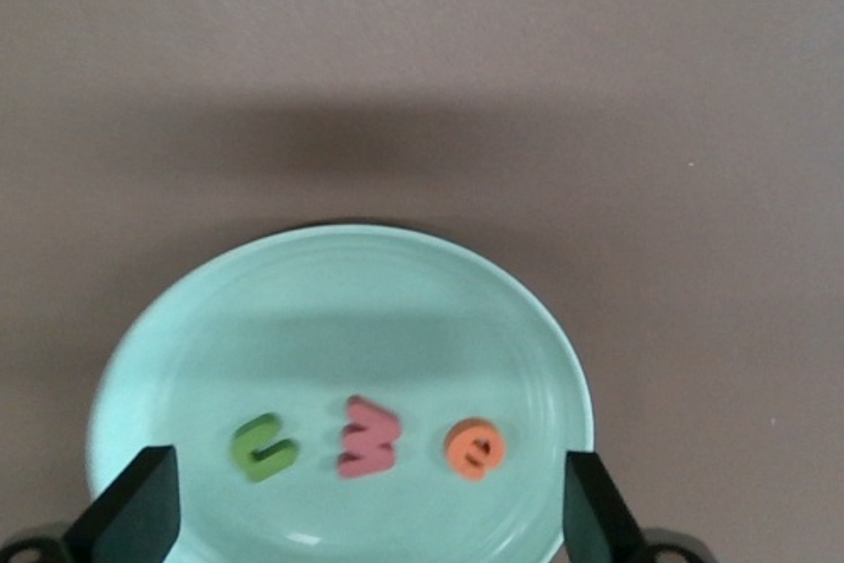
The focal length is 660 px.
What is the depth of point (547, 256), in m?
0.27
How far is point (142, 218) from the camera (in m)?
0.26
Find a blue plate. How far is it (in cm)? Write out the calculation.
Position in the image: (301, 320)
Edge pixels: (90, 426), (592, 426)
Size in pixels = 592 − 90 = 502 px
Real size ≈ 19.5 cm
Distance from the camera = focal length × real size / size in pixels = 660 × 19.5 / 502 = 25.6 cm
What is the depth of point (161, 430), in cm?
26.5
